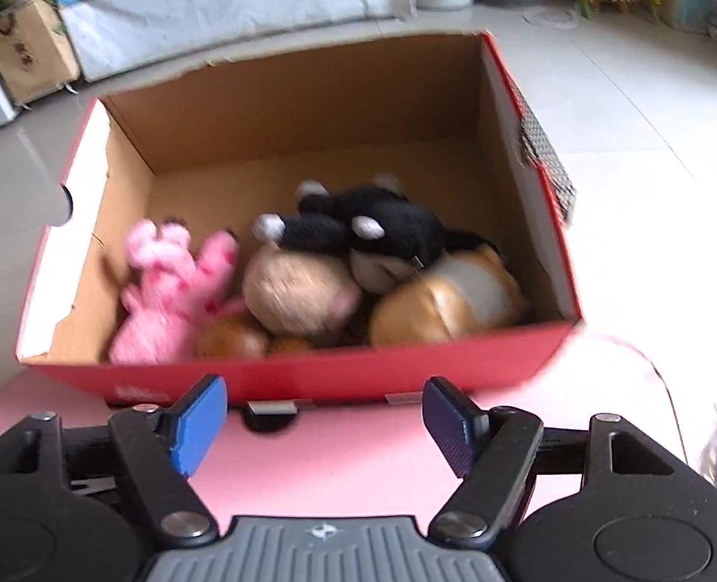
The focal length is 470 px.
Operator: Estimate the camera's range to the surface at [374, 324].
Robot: 28.1 cm
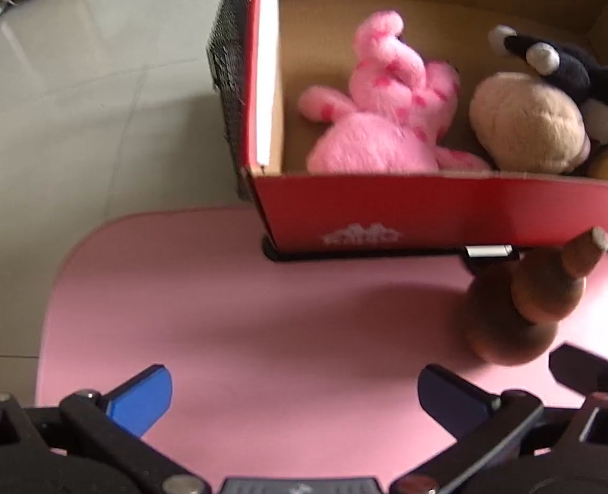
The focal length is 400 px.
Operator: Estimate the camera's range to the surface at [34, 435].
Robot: 6.1 cm
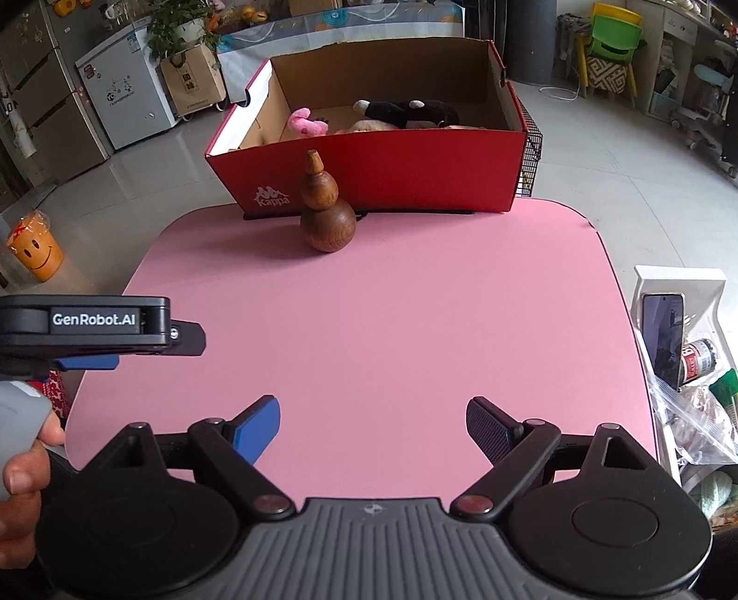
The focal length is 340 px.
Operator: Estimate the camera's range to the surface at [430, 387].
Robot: 25.0 cm
